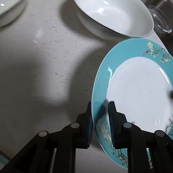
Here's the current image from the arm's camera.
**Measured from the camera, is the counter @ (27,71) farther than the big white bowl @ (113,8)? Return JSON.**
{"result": false}

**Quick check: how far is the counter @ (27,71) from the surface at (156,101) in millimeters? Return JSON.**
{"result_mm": 247}

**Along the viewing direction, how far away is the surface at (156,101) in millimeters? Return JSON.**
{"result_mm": 160}

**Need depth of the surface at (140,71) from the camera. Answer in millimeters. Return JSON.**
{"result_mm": 156}

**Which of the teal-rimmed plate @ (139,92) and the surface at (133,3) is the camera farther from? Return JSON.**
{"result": "surface at (133,3)"}

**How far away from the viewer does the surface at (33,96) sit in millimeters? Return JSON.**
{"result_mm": 168}

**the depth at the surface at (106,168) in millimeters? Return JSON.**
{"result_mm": 168}

